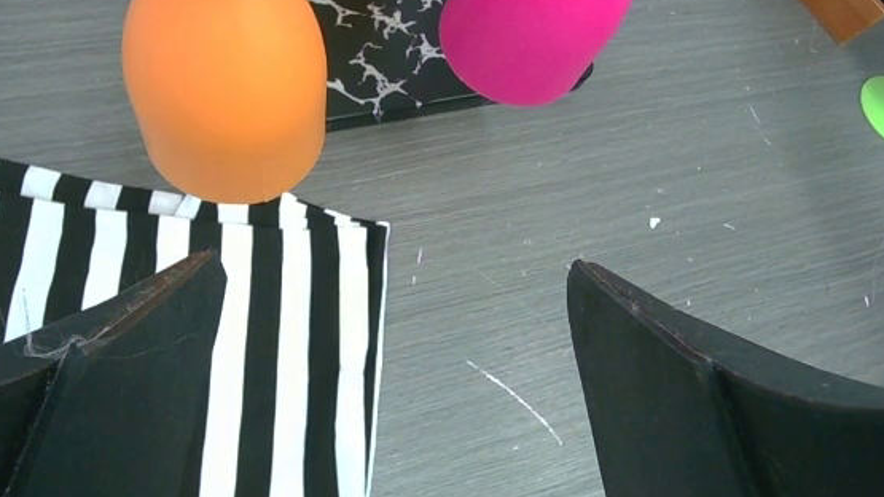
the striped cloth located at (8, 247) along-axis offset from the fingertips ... 121 mm
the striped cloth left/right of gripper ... left
